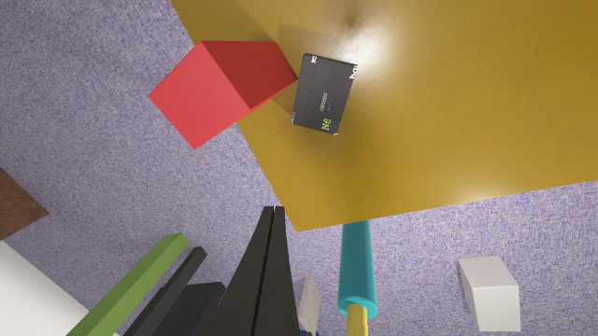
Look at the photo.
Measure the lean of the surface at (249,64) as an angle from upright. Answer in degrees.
0
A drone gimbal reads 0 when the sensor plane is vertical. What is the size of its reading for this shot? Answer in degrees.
59
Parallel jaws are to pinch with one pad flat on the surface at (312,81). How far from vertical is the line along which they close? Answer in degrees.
0
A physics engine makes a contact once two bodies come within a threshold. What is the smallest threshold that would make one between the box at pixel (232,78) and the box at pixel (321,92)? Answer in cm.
0.5
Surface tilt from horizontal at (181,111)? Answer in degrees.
0
